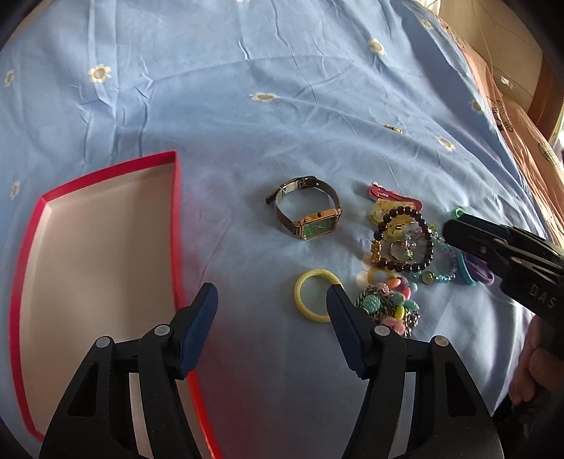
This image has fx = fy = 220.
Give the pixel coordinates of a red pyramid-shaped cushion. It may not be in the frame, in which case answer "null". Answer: null
